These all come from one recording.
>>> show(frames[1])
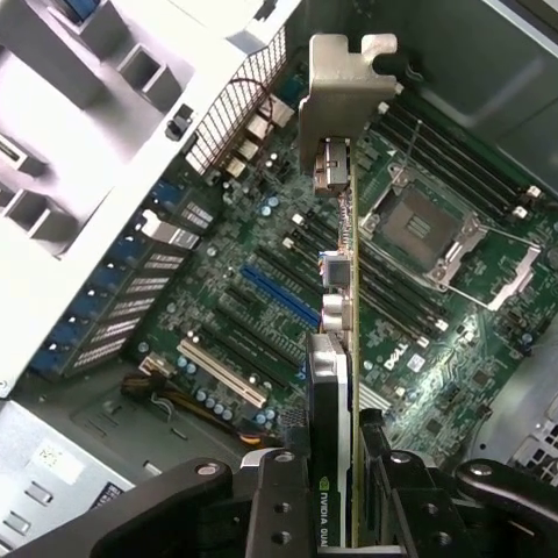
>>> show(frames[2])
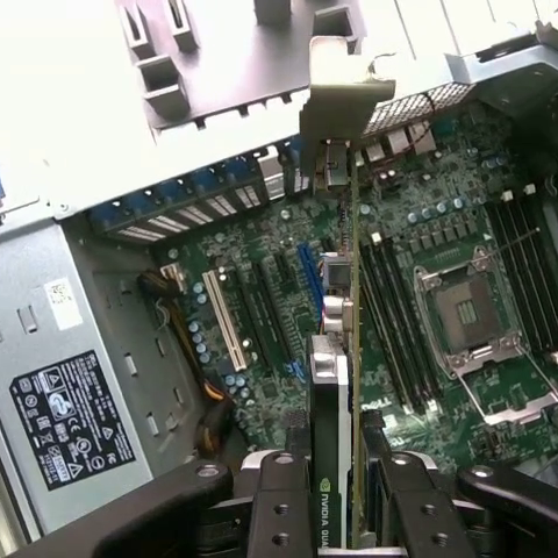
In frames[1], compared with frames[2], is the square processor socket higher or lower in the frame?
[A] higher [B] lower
A
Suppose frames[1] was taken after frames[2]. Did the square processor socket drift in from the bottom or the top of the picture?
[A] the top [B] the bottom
B
